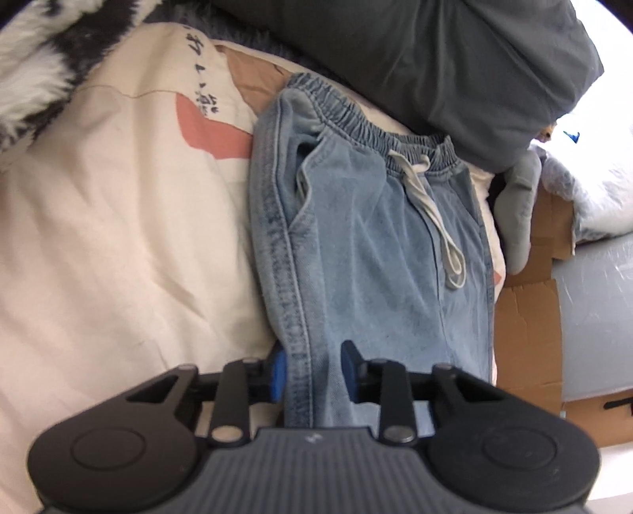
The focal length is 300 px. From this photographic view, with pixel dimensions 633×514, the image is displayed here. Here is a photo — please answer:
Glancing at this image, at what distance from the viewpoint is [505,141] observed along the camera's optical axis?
1.364 feet

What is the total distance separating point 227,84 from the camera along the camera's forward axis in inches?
7.31

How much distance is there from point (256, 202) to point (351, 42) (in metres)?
0.241

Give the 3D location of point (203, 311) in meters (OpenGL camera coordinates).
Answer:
(-0.056, -0.021, -0.138)

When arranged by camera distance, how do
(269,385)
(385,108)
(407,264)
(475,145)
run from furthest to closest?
(475,145) > (385,108) > (407,264) > (269,385)

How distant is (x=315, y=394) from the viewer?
5.42 inches

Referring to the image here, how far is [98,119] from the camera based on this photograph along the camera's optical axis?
0.336 ft

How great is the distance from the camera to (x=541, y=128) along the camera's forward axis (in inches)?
15.94

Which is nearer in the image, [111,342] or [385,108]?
[111,342]

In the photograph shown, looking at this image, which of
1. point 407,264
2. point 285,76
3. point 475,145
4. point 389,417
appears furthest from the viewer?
point 475,145

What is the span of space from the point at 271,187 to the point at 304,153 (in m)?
0.059

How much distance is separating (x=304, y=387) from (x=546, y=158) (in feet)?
2.704

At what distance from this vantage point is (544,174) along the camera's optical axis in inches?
22.45

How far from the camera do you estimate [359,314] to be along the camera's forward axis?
0.758 ft

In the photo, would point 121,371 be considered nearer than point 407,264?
Yes

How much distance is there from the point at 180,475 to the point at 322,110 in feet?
0.869

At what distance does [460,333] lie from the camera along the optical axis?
1.302 ft

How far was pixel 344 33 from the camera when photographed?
0.761 feet

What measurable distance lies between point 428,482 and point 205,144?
0.615 feet

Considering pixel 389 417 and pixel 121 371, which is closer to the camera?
pixel 389 417

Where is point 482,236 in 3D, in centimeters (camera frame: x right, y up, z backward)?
(31.2, 6.4, -47.4)

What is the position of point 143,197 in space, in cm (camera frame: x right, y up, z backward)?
(-8.4, 3.6, -12.1)

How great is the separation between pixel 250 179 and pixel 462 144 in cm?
42.5
